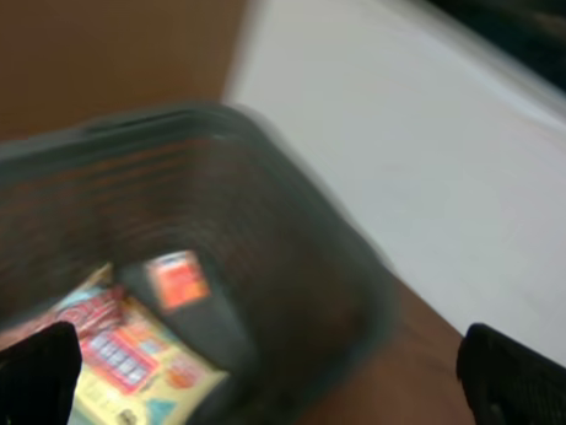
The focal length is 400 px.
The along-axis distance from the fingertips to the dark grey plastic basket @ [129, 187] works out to 31.2 centimeters.
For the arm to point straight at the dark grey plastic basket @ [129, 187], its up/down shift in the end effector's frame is 9.6 centimeters down.
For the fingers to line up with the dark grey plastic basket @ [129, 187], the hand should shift 14.5 centimeters left.
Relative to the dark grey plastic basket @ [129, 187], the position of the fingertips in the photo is lower.
